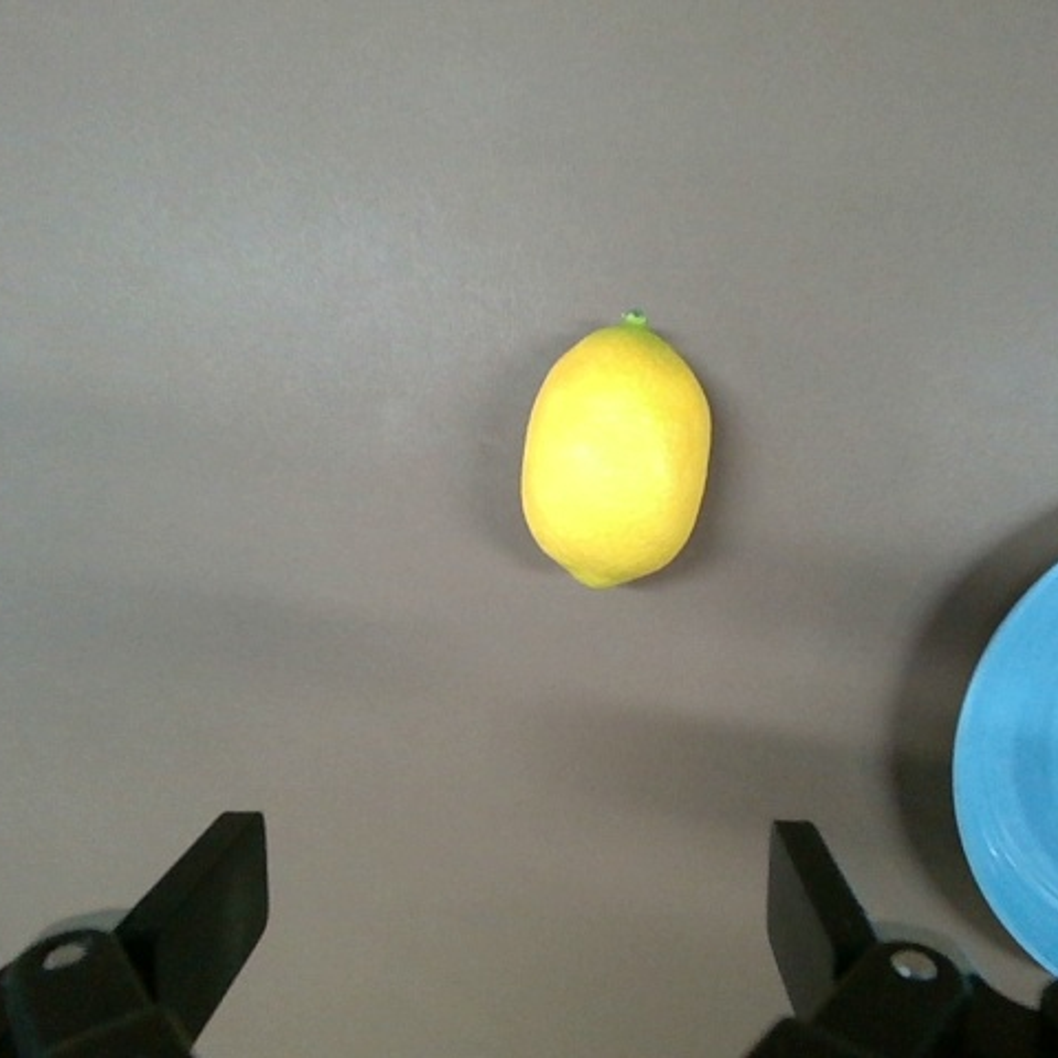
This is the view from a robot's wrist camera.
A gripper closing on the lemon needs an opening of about 5.9 centimetres.
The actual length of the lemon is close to 9.5 centimetres.
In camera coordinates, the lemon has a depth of 26.3 centimetres.
